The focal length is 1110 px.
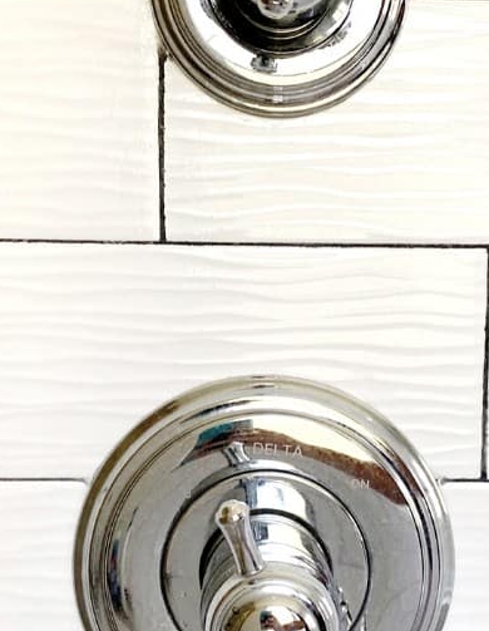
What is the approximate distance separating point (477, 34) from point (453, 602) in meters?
0.37

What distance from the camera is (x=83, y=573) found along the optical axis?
28.4 inches

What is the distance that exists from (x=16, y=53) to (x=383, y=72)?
0.23 meters

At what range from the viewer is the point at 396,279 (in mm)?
716

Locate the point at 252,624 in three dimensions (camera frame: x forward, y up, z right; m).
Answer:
(0.61, -0.17, 0.00)

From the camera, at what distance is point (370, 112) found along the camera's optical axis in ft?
2.33

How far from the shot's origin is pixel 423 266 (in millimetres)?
716

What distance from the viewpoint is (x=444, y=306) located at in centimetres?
72

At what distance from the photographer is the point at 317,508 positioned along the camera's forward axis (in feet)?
2.32

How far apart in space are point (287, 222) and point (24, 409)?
21cm

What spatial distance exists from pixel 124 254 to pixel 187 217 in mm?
46

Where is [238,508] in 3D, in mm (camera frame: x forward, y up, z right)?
(623, -109, -3)

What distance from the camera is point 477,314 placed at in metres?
0.72

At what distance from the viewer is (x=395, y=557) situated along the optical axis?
0.71m

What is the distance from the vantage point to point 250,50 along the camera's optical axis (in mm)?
699

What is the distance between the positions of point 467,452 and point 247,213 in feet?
0.69

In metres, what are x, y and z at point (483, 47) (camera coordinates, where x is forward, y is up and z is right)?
(0.71, 0.17, 0.15)

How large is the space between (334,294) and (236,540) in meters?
0.18
